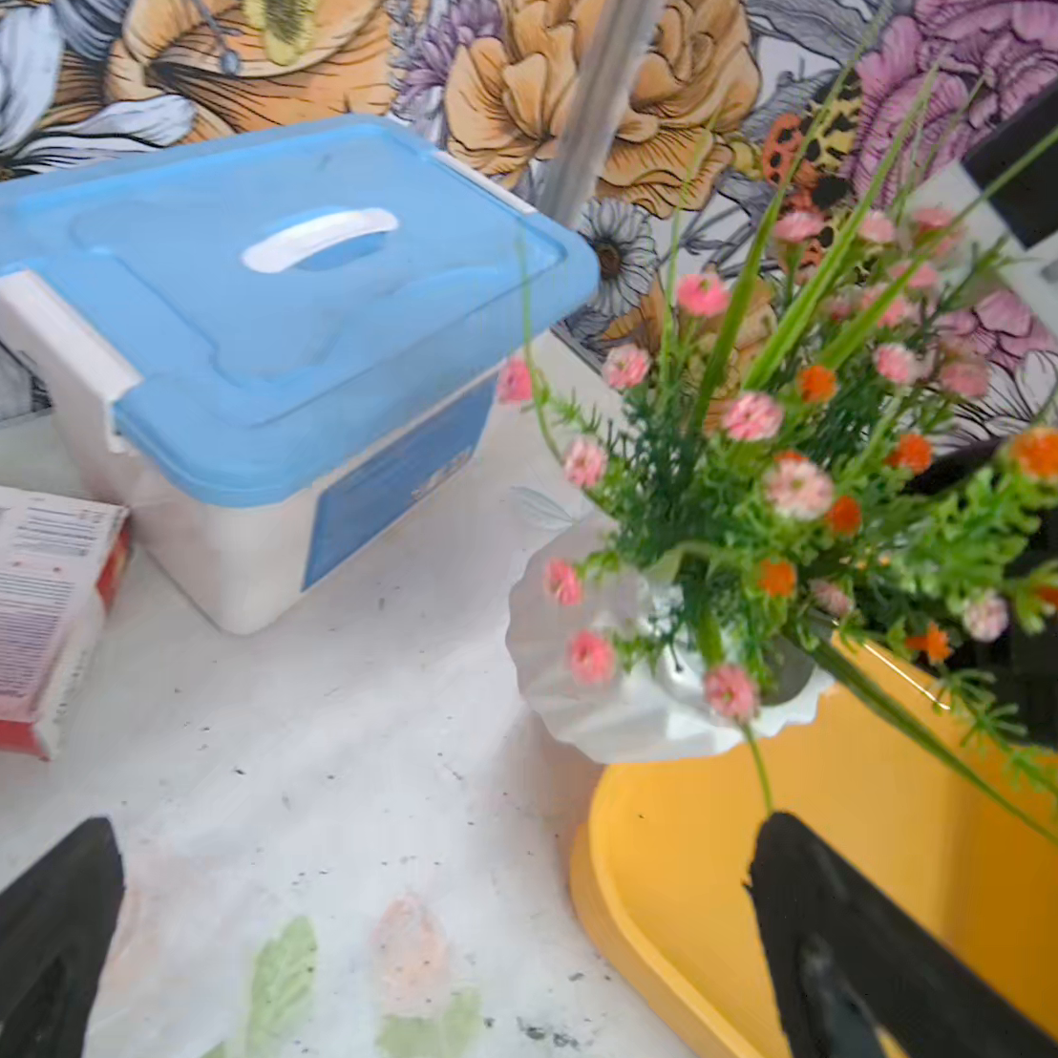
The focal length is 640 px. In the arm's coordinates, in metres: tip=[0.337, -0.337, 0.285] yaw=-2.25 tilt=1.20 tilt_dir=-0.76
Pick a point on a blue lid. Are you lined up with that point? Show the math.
Blue lid: at (296, 269)
Where the gripper would land if lowered vertically: (313, 1022)
Error right in the image ≈ -0.062 m
Error up in the image ≈ 0.300 m
Image right, in the arm's axes = (cos(yaw), sin(yaw)) = (cos(-2.25), sin(-2.25)) = (-0.628, -0.778)
Image up, in the arm's axes = (-sin(yaw), cos(yaw)) = (0.778, -0.628)
Move = error right * image right + error up * image up = -0.062 * (-0.628, -0.778) + 0.300 * (0.778, -0.628) = (0.272, -0.140) m
Target = tip + move = (0.337, -0.337) + (0.272, -0.140) = (0.609, -0.477) m
Distance to move = sqrt(0.272^2 + (-0.140)^2) = 0.306 m
Lined up (within 0.02 m)? 0.306 >= 0.02, so no
